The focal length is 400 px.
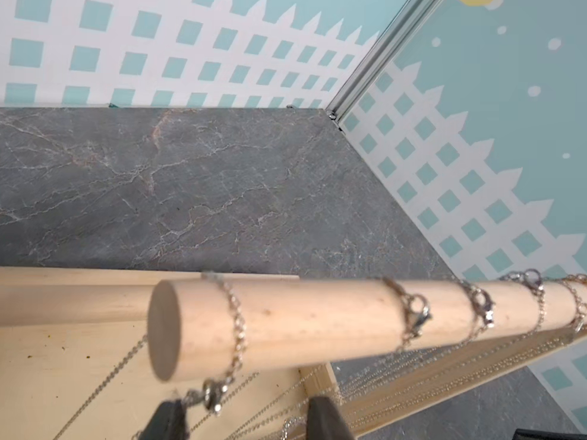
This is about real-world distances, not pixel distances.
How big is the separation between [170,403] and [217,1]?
0.478m

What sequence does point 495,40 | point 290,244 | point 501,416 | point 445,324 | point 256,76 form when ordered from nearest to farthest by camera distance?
point 445,324 < point 290,244 < point 501,416 < point 256,76 < point 495,40

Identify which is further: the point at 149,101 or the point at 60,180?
the point at 149,101

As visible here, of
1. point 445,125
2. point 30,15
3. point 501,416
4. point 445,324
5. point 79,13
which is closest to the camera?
point 445,324

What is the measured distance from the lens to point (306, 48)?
649 mm

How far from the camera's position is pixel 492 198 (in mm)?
721

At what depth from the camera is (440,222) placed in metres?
0.780

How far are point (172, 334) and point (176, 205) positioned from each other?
0.369 meters

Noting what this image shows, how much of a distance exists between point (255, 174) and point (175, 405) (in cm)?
46.2

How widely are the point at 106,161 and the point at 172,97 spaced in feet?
0.594

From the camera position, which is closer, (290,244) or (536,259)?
(290,244)

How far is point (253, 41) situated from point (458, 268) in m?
0.519

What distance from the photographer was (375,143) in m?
0.832

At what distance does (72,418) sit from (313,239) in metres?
0.343

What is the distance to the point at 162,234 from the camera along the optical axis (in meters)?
0.386

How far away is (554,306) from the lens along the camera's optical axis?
0.532 feet

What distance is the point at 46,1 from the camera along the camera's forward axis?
336mm

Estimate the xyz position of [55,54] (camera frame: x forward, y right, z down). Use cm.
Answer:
(38.1, -25.1, -16.4)

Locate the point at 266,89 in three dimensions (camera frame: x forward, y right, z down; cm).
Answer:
(66.8, -4.9, -20.8)

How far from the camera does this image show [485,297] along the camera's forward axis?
0.420ft

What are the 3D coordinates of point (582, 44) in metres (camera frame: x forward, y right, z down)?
(0.618, 0.403, -0.235)

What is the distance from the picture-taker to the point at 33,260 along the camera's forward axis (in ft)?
0.961
